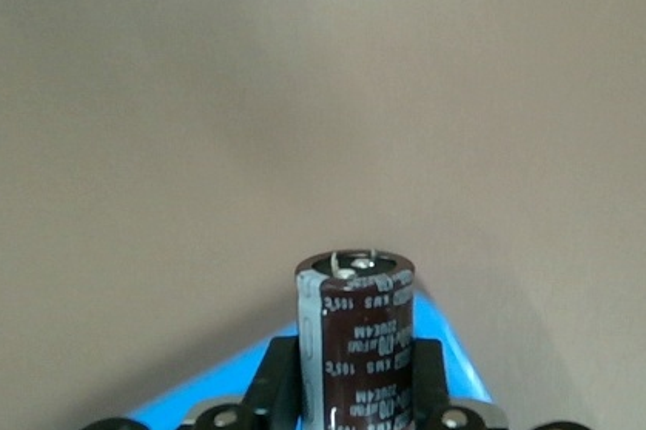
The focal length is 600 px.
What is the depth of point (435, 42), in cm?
31.6
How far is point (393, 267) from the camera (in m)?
0.148
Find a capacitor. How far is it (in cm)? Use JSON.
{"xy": [355, 355], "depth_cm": 13.9}
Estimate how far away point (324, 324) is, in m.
0.140
